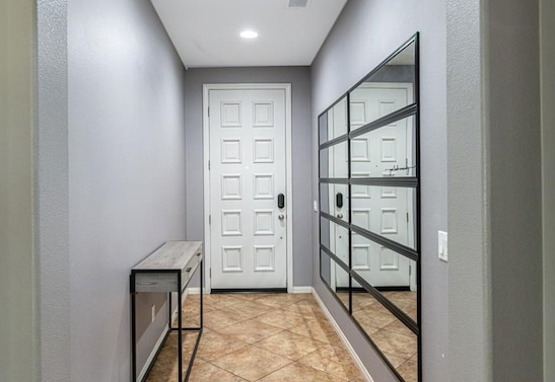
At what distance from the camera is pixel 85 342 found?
1.58 metres

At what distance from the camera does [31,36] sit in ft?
3.16

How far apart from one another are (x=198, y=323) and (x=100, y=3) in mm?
2705

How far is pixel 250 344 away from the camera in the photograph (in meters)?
2.94

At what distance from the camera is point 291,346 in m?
2.90

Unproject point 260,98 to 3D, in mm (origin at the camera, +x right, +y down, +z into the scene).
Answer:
(-203, -1095, 4248)

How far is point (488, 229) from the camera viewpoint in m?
0.92

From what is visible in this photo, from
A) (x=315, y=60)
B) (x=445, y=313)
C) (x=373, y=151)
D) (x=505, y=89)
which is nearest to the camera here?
(x=505, y=89)

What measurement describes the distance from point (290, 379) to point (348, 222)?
1.12 metres

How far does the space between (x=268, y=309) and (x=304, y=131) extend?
6.65 feet

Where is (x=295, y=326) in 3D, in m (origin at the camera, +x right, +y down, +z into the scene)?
(0.17, 1.22, 3.29)

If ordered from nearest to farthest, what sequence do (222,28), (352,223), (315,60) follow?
(352,223) → (222,28) → (315,60)

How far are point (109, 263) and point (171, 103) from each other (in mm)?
2053

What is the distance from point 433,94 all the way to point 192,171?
3.25 m

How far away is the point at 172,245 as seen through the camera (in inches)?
118

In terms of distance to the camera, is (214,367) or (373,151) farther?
(214,367)

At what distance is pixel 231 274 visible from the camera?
4324mm

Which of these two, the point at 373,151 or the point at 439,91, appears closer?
the point at 439,91

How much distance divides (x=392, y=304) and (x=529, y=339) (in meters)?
0.95

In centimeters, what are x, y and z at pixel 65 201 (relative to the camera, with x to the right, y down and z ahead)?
(-65, 3, 111)

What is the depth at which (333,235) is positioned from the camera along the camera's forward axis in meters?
3.14

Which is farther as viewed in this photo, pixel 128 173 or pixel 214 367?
pixel 214 367

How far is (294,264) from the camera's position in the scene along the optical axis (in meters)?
4.31
